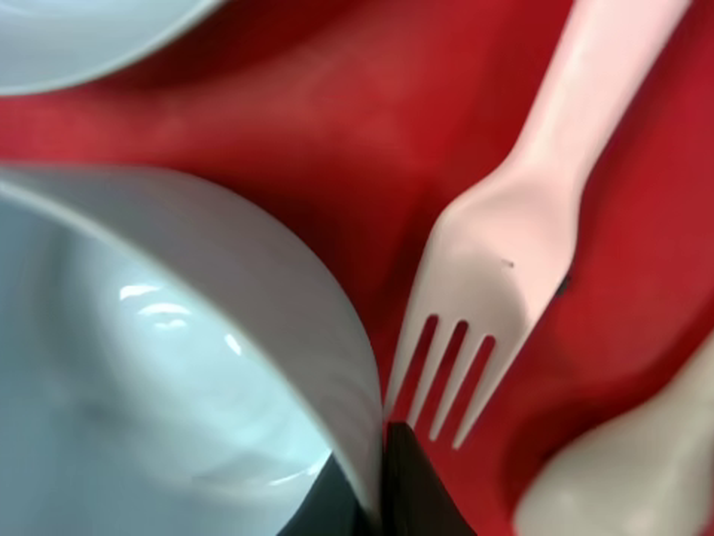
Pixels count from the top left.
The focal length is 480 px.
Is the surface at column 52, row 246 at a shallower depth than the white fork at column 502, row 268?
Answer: no
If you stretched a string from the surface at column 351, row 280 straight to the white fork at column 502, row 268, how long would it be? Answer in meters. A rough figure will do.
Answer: Approximately 0.03 m.
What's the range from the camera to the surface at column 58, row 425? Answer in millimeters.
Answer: Around 131 mm.
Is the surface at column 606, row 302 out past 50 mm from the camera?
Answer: yes
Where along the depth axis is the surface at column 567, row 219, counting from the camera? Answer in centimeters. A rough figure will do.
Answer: That's 8 cm.
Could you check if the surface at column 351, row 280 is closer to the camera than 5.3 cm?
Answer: no
